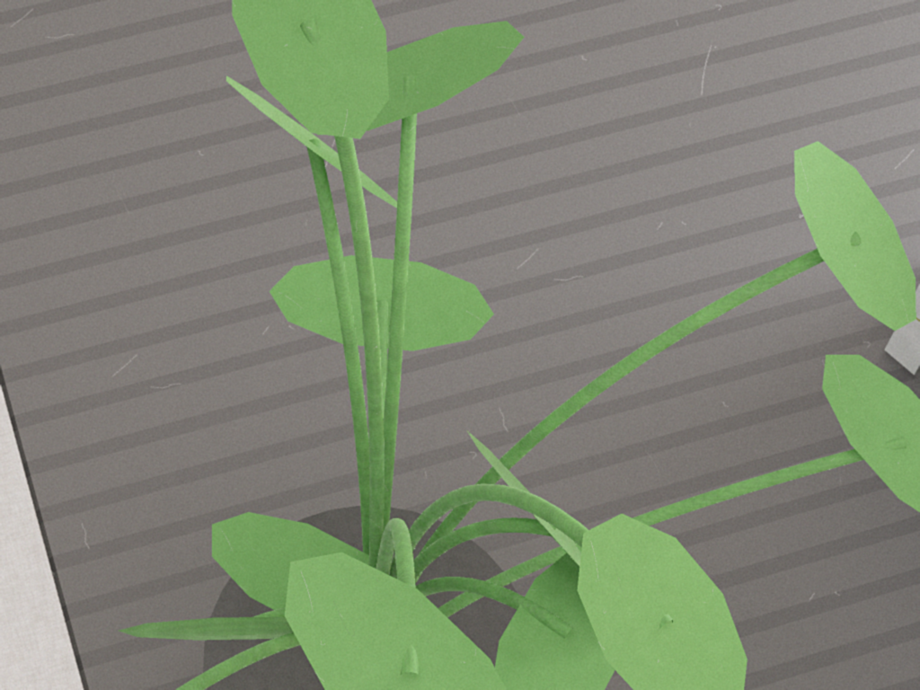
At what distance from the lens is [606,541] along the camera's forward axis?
1.555ft

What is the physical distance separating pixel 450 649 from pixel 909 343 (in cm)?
44.0

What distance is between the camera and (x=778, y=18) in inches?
38.98

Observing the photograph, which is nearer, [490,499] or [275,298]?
[490,499]

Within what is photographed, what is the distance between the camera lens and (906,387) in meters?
0.725

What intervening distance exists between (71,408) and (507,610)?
0.214m

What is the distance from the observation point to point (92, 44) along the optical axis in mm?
962

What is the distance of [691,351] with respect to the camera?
3.019 ft

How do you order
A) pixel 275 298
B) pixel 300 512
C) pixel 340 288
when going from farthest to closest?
pixel 300 512, pixel 275 298, pixel 340 288

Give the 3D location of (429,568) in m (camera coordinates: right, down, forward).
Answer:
(-0.010, 0.073, 0.772)

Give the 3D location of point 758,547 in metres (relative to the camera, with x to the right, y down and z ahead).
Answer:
(0.112, 0.076, 0.887)

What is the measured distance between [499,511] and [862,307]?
0.917 feet

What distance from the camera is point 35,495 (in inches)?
34.51

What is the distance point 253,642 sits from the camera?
2.484 ft

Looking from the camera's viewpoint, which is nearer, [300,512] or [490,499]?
[490,499]

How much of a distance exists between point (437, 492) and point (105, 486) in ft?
0.406

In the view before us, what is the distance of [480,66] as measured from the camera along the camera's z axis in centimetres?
61.6

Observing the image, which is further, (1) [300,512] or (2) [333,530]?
(1) [300,512]

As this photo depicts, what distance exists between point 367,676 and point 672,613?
0.219ft

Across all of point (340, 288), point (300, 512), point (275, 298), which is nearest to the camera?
point (340, 288)

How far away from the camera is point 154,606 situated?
0.861 metres

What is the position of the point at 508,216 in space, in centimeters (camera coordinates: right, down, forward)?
(1.9, -5.1, 94.0)
